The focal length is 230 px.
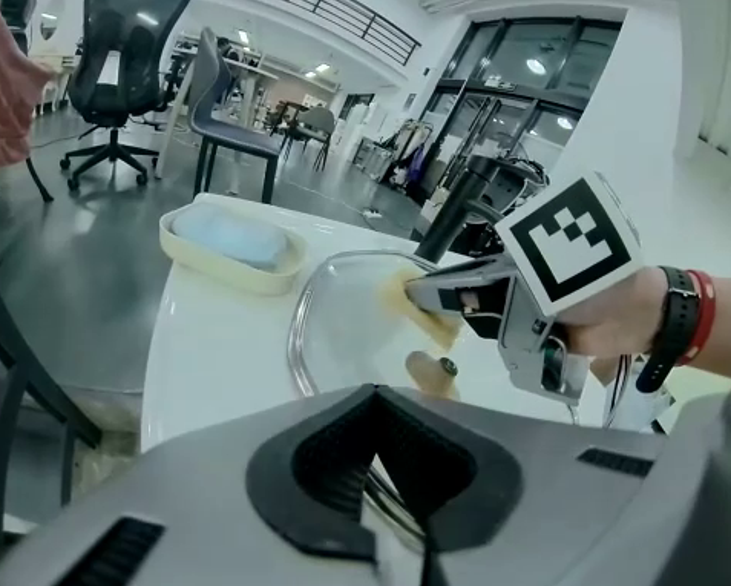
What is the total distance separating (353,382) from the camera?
0.488ft

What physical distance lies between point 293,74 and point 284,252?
5.251m

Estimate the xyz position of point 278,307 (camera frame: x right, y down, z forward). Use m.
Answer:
(-0.060, 0.010, 0.153)

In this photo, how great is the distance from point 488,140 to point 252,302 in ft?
13.853

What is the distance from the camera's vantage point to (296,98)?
11.519ft

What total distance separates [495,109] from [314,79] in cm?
344.8

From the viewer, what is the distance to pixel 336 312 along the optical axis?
0.598ft

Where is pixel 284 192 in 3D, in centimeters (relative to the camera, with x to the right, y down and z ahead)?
(-65.3, -79.6, 168.6)

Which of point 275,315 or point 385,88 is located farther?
point 385,88

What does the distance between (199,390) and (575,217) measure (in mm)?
206

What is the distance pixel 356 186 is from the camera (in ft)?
9.585

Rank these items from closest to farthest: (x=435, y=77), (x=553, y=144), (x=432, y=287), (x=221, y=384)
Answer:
(x=221, y=384) → (x=432, y=287) → (x=553, y=144) → (x=435, y=77)

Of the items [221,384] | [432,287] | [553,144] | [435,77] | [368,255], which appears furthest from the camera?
[435,77]

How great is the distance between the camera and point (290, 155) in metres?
2.717

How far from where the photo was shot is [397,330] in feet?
0.671

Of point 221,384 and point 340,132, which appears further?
point 340,132

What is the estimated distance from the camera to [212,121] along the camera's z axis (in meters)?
0.773

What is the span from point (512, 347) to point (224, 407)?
17.0 centimetres

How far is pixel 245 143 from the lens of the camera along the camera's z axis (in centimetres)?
75.2

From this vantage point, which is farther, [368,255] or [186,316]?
[368,255]

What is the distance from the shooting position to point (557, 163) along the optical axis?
1969 mm

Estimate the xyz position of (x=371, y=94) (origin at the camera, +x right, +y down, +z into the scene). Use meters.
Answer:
(0.112, -4.066, 3.774)

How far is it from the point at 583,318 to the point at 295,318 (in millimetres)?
188
